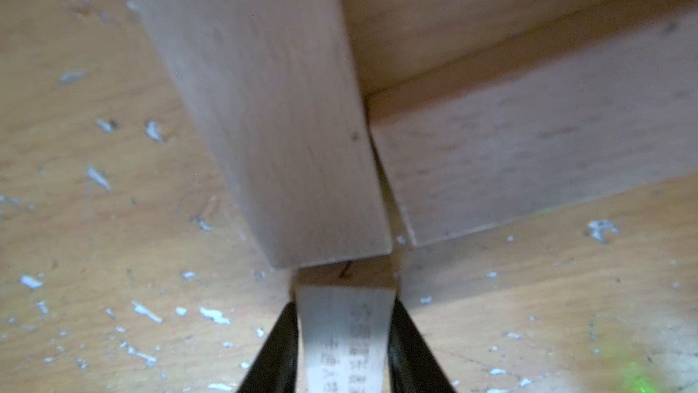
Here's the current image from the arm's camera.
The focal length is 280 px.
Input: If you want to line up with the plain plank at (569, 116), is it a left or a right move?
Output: right
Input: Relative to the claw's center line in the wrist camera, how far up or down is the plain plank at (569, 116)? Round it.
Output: up: 7cm
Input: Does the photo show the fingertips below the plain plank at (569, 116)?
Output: yes
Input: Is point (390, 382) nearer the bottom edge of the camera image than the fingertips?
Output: yes
